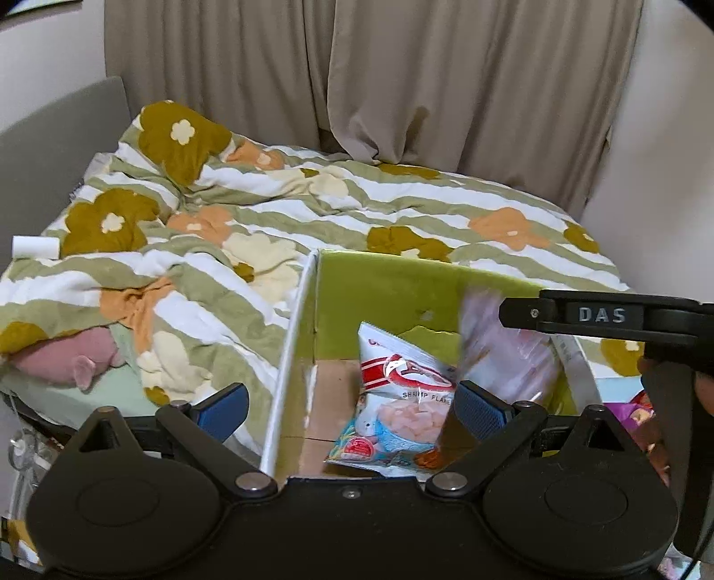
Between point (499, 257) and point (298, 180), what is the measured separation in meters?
0.604

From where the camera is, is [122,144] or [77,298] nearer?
[77,298]

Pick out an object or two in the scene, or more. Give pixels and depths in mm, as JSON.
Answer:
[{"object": "green box", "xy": [388, 286], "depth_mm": 308}, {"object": "bed", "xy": [313, 214], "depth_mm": 850}]

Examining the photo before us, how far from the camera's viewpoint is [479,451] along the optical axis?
7.0 centimetres

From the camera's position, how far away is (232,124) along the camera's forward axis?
114.1cm

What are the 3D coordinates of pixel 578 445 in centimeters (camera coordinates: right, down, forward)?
(5.7, 3.4, 6.5)

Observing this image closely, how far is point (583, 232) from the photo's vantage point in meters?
1.030

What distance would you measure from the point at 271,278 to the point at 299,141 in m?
0.805

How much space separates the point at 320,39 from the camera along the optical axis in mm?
867

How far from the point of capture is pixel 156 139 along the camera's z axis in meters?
0.754

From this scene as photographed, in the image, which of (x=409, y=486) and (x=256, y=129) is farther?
(x=256, y=129)

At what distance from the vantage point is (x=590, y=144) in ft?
3.368

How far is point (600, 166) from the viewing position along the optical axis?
1.065 m

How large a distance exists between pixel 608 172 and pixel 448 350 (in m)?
1.351

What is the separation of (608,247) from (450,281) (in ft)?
4.114

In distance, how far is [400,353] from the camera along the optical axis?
26.8cm

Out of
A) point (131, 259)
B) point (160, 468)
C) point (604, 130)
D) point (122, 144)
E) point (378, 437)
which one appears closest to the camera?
point (160, 468)

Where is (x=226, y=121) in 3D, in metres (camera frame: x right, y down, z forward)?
(-0.522, -0.772, 1.131)
